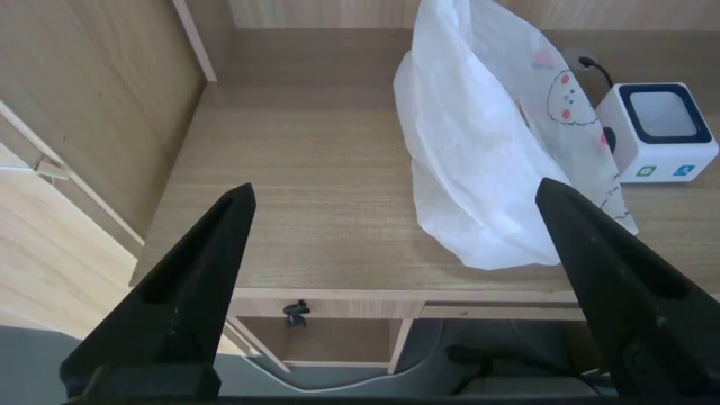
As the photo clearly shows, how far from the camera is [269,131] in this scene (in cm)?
49.7

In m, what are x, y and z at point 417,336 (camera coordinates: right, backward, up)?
(0.174, -1.031, -0.345)

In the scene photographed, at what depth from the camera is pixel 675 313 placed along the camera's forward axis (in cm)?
7.5

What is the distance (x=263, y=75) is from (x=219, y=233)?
0.515m

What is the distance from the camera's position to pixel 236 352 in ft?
3.051

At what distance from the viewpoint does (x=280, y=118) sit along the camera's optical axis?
511 mm

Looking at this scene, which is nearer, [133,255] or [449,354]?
[133,255]

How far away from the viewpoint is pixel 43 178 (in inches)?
13.31

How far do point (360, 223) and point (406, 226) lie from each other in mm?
51

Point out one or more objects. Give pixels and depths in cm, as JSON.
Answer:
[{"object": "bag", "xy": [494, 146], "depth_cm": 34.2}]

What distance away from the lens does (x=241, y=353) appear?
3.107 ft

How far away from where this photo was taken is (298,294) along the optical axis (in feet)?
1.260

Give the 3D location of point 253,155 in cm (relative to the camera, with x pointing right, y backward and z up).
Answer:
(-12.8, -47.4, 7.0)

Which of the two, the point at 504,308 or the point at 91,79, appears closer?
the point at 91,79

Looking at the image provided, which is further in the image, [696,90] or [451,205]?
[696,90]

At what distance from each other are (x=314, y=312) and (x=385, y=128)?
0.253 meters

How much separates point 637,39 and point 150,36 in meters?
0.740

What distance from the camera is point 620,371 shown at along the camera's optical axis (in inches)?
3.49
